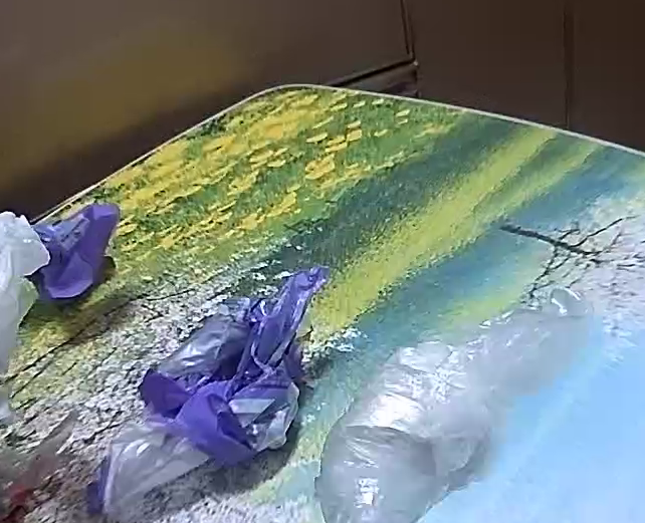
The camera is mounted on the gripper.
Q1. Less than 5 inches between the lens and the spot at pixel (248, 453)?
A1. Nope.

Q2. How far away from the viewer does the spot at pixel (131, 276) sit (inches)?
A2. Roughly 14.2 inches.

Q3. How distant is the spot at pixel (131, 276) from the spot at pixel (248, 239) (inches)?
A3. Straight line: 2.9 inches.

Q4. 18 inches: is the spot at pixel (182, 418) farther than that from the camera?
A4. Nope.

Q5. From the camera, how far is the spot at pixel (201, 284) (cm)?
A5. The depth is 33.4 centimetres.

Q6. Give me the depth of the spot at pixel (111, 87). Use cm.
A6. Roughly 53.4 centimetres from the viewpoint.

